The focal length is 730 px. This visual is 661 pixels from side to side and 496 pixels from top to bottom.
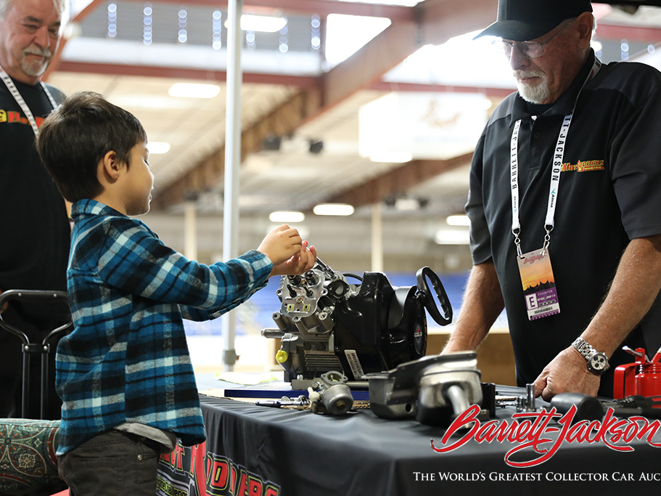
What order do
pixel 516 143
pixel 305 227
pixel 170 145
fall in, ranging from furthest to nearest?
pixel 305 227
pixel 170 145
pixel 516 143

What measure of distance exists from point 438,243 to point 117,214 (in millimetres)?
23430

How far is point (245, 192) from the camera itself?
18.8 meters

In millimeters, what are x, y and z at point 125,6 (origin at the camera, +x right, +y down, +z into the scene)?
(-2152, -2532, 7685)

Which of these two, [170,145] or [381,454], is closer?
[381,454]

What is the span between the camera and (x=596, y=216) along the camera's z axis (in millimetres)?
1723

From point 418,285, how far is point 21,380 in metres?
1.24

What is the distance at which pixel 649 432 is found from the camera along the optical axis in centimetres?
112

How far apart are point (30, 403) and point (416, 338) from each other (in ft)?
3.96

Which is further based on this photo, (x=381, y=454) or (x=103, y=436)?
(x=103, y=436)

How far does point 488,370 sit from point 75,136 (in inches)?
113

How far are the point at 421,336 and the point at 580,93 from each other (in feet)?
2.50

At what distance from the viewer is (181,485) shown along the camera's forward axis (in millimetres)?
1647

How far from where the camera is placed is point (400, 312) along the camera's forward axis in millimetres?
1539

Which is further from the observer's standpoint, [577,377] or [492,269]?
[492,269]

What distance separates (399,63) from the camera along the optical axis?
24.6 ft

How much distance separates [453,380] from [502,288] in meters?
0.84

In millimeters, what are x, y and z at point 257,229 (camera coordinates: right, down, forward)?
(-2217, -549, 22152)

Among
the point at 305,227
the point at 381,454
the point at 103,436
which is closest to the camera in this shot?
the point at 381,454

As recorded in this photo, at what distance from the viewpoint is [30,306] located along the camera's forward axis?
2063 millimetres

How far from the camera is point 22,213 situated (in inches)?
83.5

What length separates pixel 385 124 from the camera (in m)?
7.45

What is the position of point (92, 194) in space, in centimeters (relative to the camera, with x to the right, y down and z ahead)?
(-44, -10, 135)
